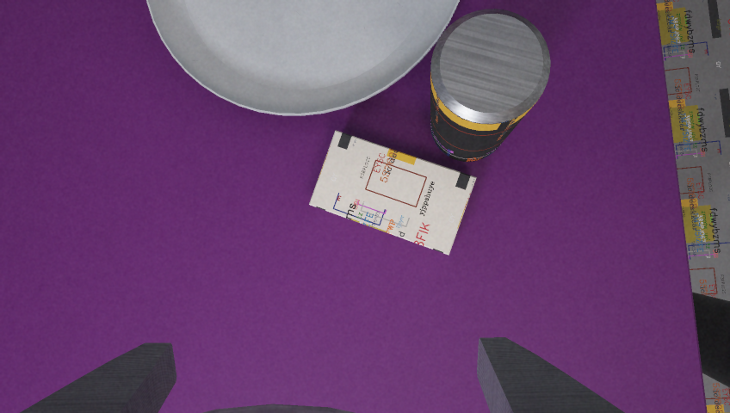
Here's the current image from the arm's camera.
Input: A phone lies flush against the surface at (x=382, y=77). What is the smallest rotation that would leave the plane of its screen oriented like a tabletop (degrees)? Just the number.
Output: 24
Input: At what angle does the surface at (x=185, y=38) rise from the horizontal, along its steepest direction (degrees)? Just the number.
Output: 21
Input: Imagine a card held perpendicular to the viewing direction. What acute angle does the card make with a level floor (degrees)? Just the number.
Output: 8
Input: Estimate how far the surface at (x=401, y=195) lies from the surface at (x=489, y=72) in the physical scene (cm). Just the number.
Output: 13
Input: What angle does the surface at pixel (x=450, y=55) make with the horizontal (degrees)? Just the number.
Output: 0
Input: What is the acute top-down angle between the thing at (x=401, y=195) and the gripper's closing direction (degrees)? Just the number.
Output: 21
